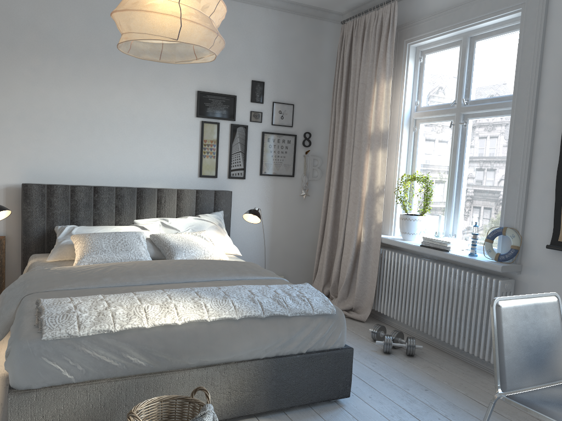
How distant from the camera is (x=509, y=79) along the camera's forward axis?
3.31 m

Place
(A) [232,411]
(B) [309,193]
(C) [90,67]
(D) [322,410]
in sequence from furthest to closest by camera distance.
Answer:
(B) [309,193] > (C) [90,67] > (D) [322,410] > (A) [232,411]

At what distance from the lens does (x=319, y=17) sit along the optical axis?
473cm

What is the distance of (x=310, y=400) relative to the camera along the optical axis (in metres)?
2.56

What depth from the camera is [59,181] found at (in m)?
3.91

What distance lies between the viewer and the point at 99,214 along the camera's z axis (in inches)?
154

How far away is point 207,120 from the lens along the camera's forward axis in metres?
4.38

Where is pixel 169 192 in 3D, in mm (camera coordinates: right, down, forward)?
(-950, -232, 4140)

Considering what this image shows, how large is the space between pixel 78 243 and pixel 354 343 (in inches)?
82.8

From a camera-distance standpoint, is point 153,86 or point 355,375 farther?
point 153,86

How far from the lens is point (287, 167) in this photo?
4777 millimetres

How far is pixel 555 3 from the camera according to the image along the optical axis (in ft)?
9.45

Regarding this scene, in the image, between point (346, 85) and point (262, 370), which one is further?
point (346, 85)

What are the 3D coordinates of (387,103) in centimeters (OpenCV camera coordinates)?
(86, -93, 392)

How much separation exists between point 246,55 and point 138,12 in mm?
3301

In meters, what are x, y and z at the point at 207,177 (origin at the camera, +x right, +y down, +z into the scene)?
(-0.67, -0.38, 4.43)

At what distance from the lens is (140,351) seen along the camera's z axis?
2116 millimetres

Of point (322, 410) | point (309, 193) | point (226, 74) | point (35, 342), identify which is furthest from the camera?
point (309, 193)

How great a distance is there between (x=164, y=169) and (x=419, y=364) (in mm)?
2608

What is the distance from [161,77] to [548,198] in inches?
122

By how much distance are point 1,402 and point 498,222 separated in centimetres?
320

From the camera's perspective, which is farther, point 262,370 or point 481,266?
point 481,266

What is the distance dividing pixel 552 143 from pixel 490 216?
706 mm
